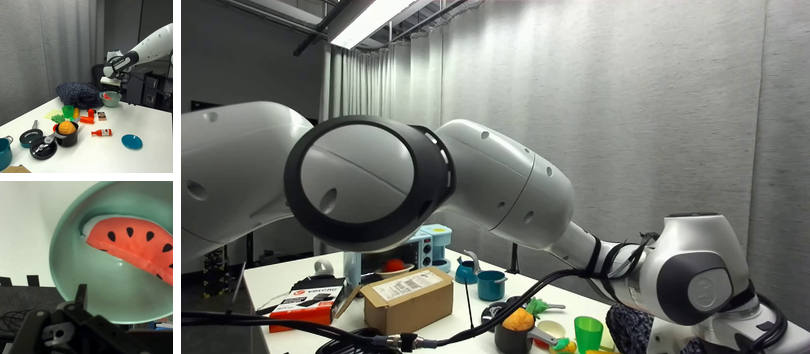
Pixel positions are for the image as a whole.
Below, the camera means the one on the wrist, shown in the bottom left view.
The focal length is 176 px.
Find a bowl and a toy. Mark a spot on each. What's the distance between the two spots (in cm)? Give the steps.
Bowl: pixel (101, 284), depth ≈ 22.6 cm
Toy: pixel (142, 251), depth ≈ 18.9 cm
Offset in the image plane ≈ 5.9 cm
Depth offset = 22.6 − 18.9 = 3.7 cm
Total distance = √(offset in the image plane² + depth offset²) = √(5.9² + 3.7²) = 7.0 cm
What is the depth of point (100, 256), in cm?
23.4
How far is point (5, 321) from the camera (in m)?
1.395
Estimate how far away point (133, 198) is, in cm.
18.9
